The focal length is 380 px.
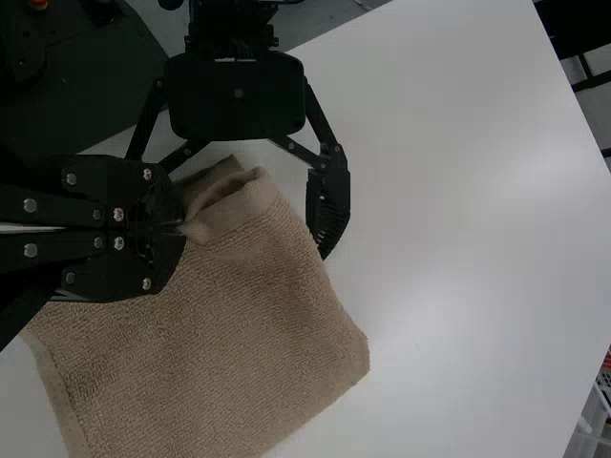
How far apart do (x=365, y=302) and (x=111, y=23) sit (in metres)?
0.739

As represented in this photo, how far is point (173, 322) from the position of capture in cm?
26.0

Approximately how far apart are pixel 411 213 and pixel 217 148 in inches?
8.64

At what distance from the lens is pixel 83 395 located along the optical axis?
0.231 m

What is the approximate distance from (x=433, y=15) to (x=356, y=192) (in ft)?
0.879

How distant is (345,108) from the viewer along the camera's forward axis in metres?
0.381

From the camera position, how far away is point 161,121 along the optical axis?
0.951 ft

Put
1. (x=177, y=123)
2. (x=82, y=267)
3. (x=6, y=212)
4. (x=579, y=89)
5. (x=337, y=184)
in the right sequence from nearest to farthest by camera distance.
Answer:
(x=6, y=212)
(x=82, y=267)
(x=177, y=123)
(x=337, y=184)
(x=579, y=89)

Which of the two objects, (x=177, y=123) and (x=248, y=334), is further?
(x=248, y=334)

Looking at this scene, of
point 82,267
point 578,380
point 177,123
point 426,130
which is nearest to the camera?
point 82,267

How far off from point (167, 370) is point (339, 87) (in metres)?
0.299

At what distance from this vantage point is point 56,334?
226 millimetres

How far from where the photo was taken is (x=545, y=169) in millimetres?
552

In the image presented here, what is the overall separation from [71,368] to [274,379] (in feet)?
0.448

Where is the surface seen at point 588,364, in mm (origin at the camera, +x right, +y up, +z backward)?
(409, -204, -547)

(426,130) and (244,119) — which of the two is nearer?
(244,119)

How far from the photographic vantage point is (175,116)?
0.705 ft

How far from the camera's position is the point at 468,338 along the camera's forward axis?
1.416 ft

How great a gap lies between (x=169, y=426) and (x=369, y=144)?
12.03 inches

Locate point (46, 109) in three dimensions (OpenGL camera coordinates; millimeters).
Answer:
(-463, 208, -655)

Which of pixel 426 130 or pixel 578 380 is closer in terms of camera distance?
pixel 426 130

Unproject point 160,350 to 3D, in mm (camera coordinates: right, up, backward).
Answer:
(-102, -85, -256)

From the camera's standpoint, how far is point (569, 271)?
55.3 centimetres
